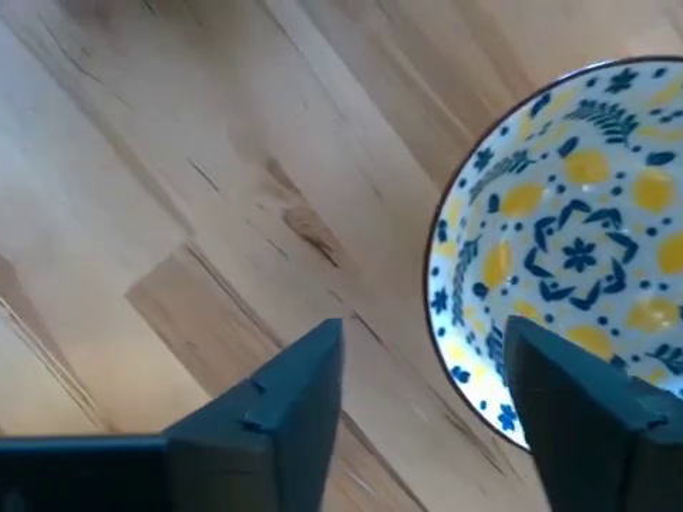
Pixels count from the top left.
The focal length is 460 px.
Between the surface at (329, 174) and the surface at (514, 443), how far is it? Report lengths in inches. 4.6
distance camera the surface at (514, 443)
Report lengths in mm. 133
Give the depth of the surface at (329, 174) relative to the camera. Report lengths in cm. 18.5
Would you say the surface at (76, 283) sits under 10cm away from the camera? No.
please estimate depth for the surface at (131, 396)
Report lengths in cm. 21.3
